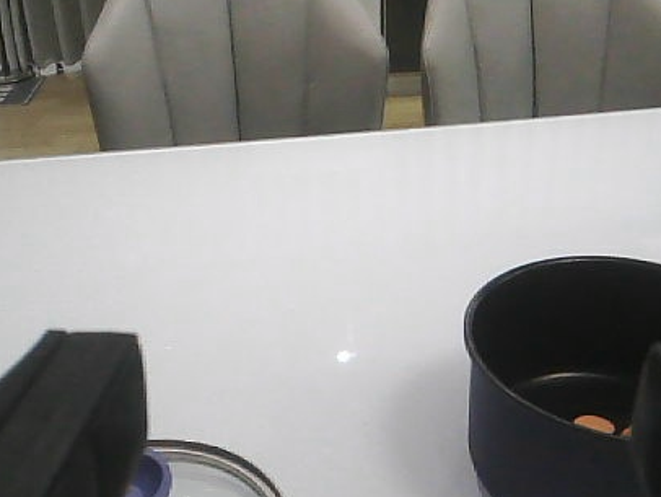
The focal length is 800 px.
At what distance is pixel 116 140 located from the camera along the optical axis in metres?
1.220

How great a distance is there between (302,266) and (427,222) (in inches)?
5.39

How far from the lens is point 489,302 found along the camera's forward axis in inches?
18.01

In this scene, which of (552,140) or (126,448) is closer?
(126,448)

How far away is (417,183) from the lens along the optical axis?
81.8 centimetres

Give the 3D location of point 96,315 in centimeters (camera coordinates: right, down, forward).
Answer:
(-17.3, 4.9, 61.8)

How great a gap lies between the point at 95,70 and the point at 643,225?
2.648 ft

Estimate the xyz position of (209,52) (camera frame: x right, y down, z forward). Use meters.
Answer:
(-0.196, -0.317, 1.309)

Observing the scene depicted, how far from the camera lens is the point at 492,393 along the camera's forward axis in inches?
15.38

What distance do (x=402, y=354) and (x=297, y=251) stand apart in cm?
17.7

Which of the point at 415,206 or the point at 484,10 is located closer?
the point at 415,206

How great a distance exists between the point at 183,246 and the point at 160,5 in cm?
68.0

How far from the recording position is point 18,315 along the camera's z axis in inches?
24.53

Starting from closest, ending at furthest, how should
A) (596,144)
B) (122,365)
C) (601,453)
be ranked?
1. (122,365)
2. (601,453)
3. (596,144)

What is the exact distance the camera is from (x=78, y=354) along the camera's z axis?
0.354ft

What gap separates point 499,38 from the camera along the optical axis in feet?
4.485

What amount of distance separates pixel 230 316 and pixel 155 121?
730mm

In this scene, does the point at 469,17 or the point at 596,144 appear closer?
the point at 596,144

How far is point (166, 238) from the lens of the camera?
725 millimetres

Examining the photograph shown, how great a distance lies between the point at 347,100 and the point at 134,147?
0.341 m

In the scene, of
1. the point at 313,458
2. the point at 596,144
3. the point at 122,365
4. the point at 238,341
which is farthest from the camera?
the point at 596,144

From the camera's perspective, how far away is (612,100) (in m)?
1.398

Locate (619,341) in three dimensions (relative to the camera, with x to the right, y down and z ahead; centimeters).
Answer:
(17.8, 5.7, 48.8)
